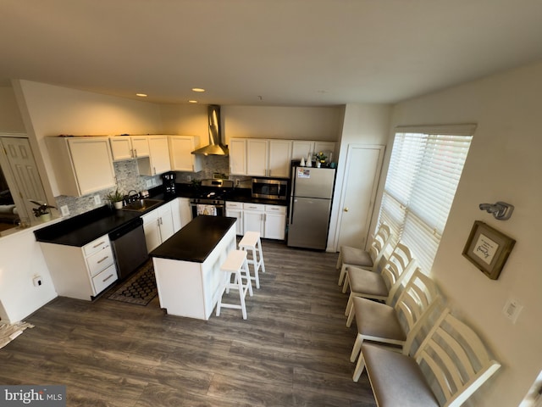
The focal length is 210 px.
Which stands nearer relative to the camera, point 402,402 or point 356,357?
point 402,402

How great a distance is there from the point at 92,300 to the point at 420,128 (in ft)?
14.4

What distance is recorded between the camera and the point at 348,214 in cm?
381

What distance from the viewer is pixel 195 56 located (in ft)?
4.49

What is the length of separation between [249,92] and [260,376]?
3047 mm

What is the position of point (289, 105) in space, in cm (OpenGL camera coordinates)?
(34, 181, -397)

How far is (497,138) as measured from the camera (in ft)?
4.58

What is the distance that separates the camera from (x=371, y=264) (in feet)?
9.54

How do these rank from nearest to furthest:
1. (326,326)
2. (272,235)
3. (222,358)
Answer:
(222,358)
(326,326)
(272,235)

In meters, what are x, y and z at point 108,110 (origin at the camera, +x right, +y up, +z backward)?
(-2.51, 1.44, -3.33)

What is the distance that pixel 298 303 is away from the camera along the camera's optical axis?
2.81 meters

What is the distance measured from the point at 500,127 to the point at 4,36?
2.96 m

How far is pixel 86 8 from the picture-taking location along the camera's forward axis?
84 cm

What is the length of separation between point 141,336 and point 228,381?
107 centimetres

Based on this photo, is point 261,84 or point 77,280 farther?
point 77,280

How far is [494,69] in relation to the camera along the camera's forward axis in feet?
4.50

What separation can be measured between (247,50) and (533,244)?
1.86 meters

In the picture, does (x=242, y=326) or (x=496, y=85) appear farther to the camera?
(x=242, y=326)

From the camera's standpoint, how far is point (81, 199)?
2961 millimetres

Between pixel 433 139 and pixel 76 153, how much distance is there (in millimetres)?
3997

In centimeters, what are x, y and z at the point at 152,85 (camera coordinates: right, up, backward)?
(-130, 129, -235)

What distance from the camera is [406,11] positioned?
0.79 m

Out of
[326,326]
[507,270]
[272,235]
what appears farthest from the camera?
[272,235]
